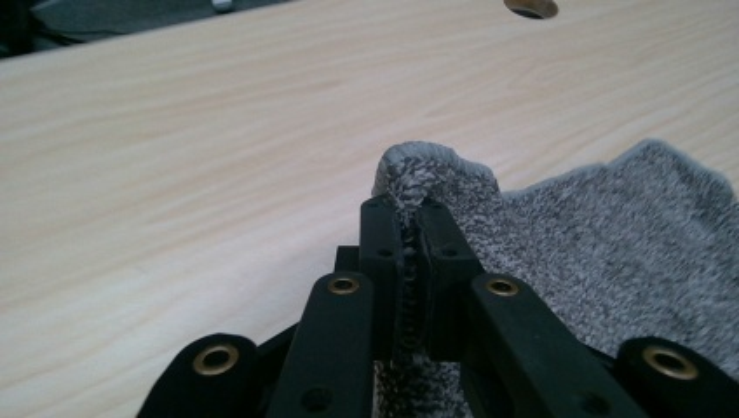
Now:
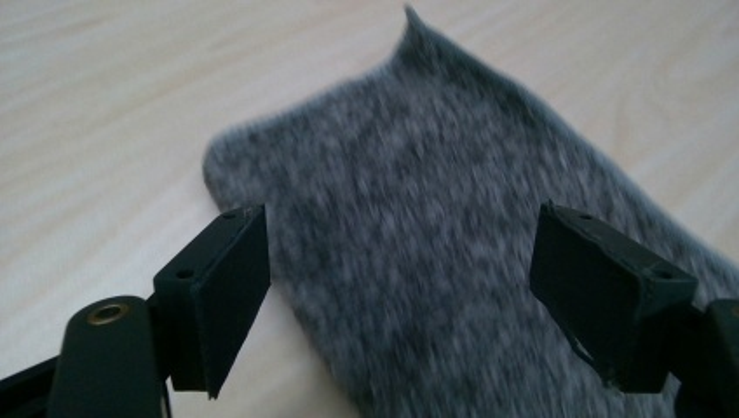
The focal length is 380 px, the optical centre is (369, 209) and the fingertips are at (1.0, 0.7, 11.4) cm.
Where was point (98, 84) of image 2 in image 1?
[342, 132]
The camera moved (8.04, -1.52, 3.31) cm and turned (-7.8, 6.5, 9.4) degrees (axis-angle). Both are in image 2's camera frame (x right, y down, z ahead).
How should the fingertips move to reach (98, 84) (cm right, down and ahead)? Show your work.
In image 1: (342, 132)
Lens distortion: small
With the camera's turn undone = (342, 132) rotated by (7.8, -6.5, -9.4) degrees = (279, 84)
Parallax in x = 279 - 98 = 181 px
Pixels from centre = 279 - 369 = -90 px
Depth = (focal length × move right - pixels from centre × move ahead) / parallax = (380 × 8.04 - (-90) × 3.31) / 181 = (3055.2 - (-297.9)) / 181 = 3353.1 / 181 = 18.5 cm
Right of the camera ≈ -13.4 cm
Down from the camera ≈ -6.2 cm
Offset = (right, down, depth) - fingertips = (-13.4, -6.2, 18.5) - (1.0, 0.7, 11.4) = (-14.4, -6.9, 7.1) cm
Would the fingertips close on that exact spot? no
